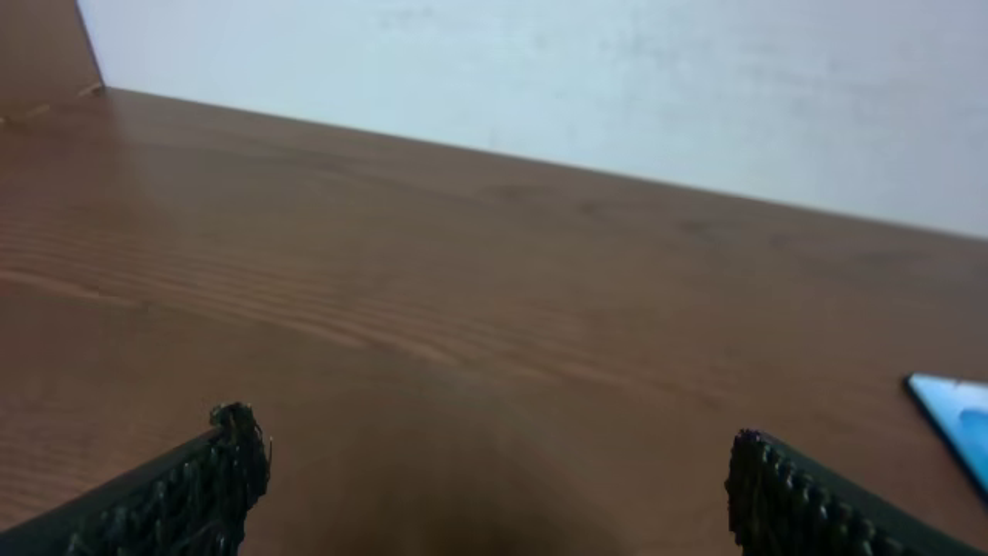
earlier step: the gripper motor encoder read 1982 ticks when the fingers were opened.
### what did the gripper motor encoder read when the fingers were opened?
1982 ticks

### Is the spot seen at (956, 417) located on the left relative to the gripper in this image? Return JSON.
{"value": false}

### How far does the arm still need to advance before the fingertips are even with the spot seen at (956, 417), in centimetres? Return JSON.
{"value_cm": 19.4}

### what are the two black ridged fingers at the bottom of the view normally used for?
gripping and picking things up

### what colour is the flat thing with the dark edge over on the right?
light blue

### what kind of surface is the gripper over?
it's over a brown surface with a wood grain look.

